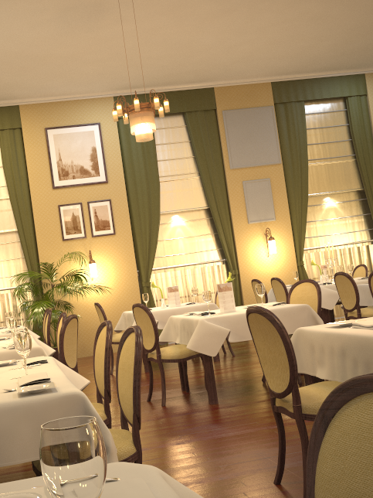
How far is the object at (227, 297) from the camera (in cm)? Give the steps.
Edges: (223, 283), (227, 312)
Physical span ≈ 28.1 cm
Span in pixels = √((227 - 223)² + (312 - 283)²) = 29 px
Focal length ≈ 680 px
Depth = focal length · physical span / span in pixels = 680 · 28.1 / 29 = 658.9 cm
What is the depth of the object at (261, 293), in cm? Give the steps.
Edges: (256, 279), (263, 303)
Physical span ≈ 22.6 cm
Span in pixels = √((263 - 256)² + (303 - 279)²) = 25 px
Depth = focal length · physical span / span in pixels = 680 · 22.6 / 25 = 614.7 cm
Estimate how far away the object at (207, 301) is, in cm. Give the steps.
Edges: (210, 291), (208, 314)
Physical span ≈ 22.2 cm
Span in pixels = √((210 - 208)² + (314 - 291)²) = 23 px
Depth = focal length · physical span / span in pixels = 680 · 22.2 / 23 = 656.3 cm
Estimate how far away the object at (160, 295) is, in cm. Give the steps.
Edges: (154, 281), (162, 307)
Physical span ≈ 36.7 cm
Span in pixels = √((162 - 154)² + (307 - 281)²) = 27 px
Depth = focal length · physical span / span in pixels = 680 · 36.7 / 27 = 924.3 cm
